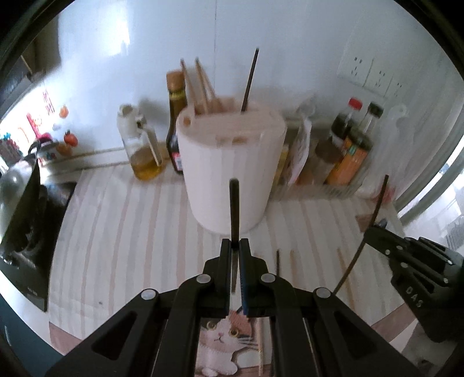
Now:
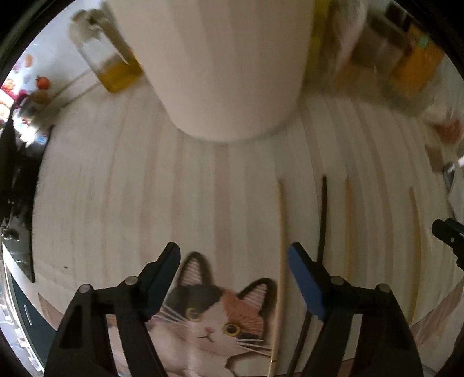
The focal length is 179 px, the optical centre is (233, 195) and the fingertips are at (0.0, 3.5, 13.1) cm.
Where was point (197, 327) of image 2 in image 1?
[213, 333]
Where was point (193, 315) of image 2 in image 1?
[211, 326]
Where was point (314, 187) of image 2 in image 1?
[272, 257]
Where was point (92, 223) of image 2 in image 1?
[134, 273]
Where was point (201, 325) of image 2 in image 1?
[215, 332]
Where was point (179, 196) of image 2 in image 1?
[201, 261]
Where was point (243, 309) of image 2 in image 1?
[239, 319]
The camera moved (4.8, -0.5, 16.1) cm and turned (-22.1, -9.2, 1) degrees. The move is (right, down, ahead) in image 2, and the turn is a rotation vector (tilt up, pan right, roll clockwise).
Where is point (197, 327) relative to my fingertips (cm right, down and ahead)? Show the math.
Same point in image 1: (213, 333)
Lens distortion: too large to triangulate
Depth by eye ≈ 13.7 cm
Right of the camera ≈ -3.5 cm
Down from the camera ≈ 12.8 cm
Offset = (right, down, depth) - fingertips = (-3.5, 12.8, 13.7) - (0.0, 3.5, 13.1) = (-3.5, 9.3, 0.6) cm
Is that point where the fingertips would close? no
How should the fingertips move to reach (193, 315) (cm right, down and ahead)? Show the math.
Same point in image 1: (211, 326)
Lens distortion: too large to triangulate
Depth by eye ≈ 14.1 cm
Right of the camera ≈ -3.8 cm
Down from the camera ≈ 11.5 cm
Offset = (right, down, depth) - fingertips = (-3.8, 11.5, 14.1) - (0.0, 3.5, 13.1) = (-3.8, 8.0, 1.0) cm
Is that point where the fingertips would close? no
